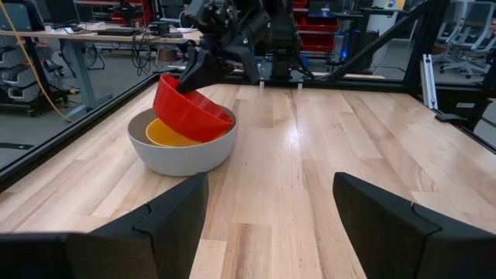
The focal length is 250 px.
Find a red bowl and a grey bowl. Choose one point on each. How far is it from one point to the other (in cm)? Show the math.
Red bowl: at (192, 109), depth ≈ 32.1 cm
Grey bowl: at (182, 152), depth ≈ 31.4 cm
Difference across the image ≈ 5.5 cm
Depth difference = 32.1 - 31.4 = 0.7 cm
Distance = √(difference across the image² + depth difference²) = √(5.5² + 0.7²) = 5.5 cm
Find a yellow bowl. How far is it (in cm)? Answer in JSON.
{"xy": [166, 135], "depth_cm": 36.9}
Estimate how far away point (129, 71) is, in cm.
378.9
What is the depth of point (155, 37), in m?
1.957
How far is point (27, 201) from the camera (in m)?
0.296
